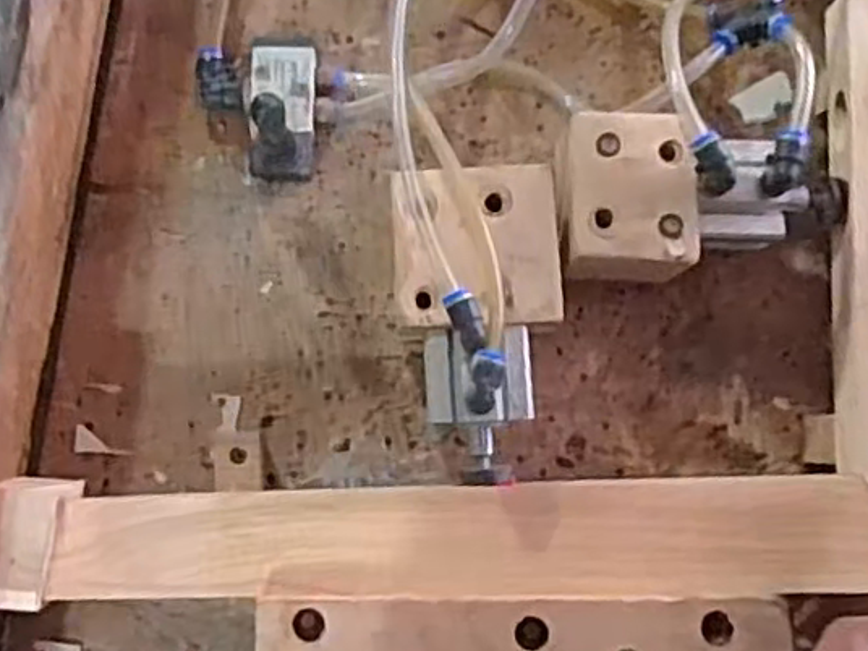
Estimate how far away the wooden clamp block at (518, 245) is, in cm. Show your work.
Edge pixels: (393, 245), (559, 245)
True size ~ 8.3 cm
Size in the image = 559 - 393 = 166 px
Focal length ~ 990 px
Depth = focal length * true size / size in the image = 990 * 8.3 / 166 = 49.5 cm
